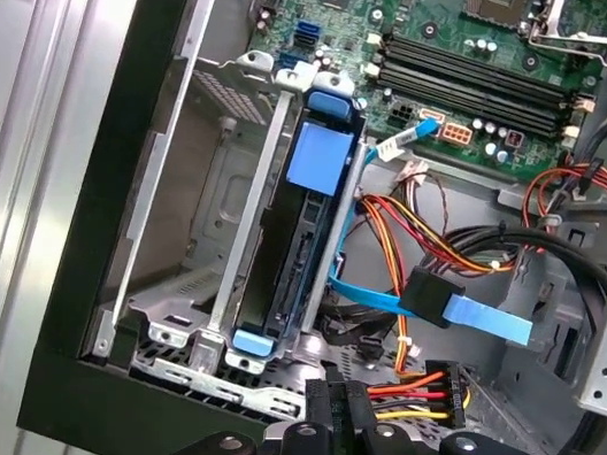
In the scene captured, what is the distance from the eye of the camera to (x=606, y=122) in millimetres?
314

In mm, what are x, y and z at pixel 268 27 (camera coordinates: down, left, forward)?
(-145, 25, 327)

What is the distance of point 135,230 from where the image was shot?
18.6cm

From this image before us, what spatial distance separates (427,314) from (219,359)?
10.5cm

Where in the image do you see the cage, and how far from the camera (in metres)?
(230, 290), 0.198 metres

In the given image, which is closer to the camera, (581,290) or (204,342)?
(204,342)

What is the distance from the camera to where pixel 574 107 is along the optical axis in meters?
0.30

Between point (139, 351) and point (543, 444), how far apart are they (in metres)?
0.22

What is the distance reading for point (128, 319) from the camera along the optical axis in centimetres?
18.7

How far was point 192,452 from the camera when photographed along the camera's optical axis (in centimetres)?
9.9

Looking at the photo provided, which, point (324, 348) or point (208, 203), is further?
point (208, 203)

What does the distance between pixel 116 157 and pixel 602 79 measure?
0.34m

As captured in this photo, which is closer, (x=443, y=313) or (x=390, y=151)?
(x=443, y=313)

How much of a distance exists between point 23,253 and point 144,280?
169 millimetres

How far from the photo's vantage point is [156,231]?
0.26 meters

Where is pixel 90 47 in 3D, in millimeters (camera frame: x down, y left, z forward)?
(-141, 167, 355)

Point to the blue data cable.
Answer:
[447,311]

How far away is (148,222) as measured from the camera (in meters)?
0.25

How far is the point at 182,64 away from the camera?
0.18m
